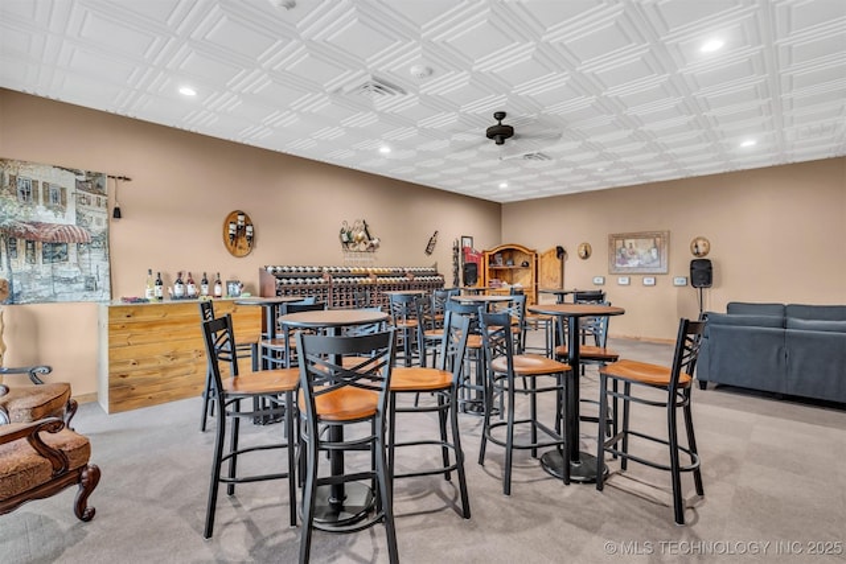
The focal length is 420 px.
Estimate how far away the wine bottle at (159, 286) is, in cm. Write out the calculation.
Edge pixels: (157, 271), (158, 300)
Real size ≈ 32.5 cm
Size in pixels = √((158 - 157)² + (300 - 271)²) = 29 px
Distance from the camera = focal length · real size / size in pixels = 420 · 32.5 / 29 = 470.7 cm
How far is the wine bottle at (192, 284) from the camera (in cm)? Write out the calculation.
Edge pixels: (190, 271), (191, 297)
Real size ≈ 30.6 cm
Size in pixels = √((191 - 190)² + (297 - 271)²) = 26 px
Distance from the camera = focal length · real size / size in pixels = 420 · 30.6 / 26 = 494.3 cm
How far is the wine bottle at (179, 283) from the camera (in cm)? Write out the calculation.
Edge pixels: (177, 271), (178, 299)
Real size ≈ 31.3 cm
Size in pixels = √((178 - 177)² + (299 - 271)²) = 28 px
Distance from the camera = focal length · real size / size in pixels = 420 · 31.3 / 28 = 469.5 cm
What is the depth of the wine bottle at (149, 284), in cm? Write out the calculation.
Edge pixels: (150, 268), (150, 300)
Real size ≈ 36.2 cm
Size in pixels = 300 - 268 = 32 px
Distance from the camera = focal length · real size / size in pixels = 420 · 36.2 / 32 = 475.1 cm
